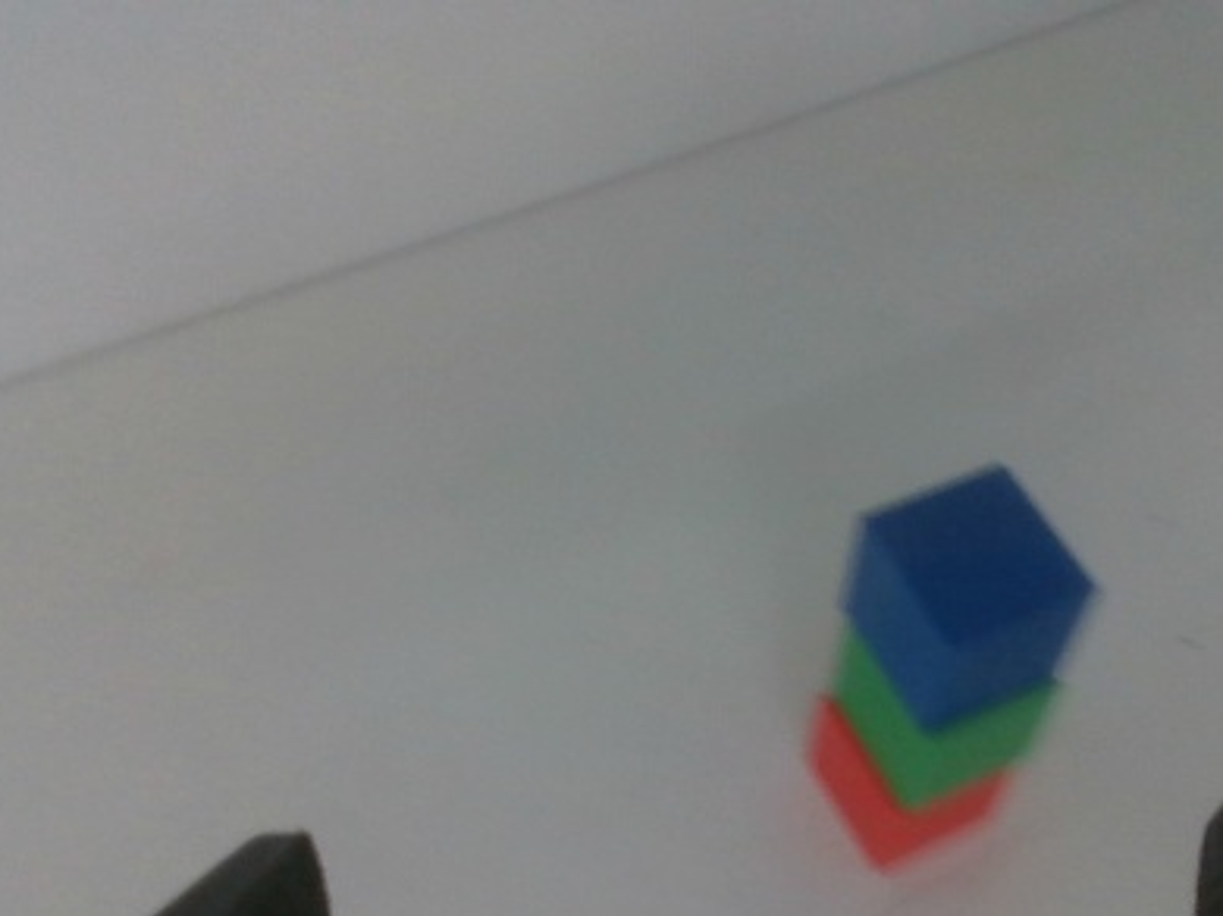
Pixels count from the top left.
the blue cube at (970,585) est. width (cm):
6
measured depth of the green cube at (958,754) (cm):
44
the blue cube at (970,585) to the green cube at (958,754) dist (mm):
71
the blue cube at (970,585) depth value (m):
0.40
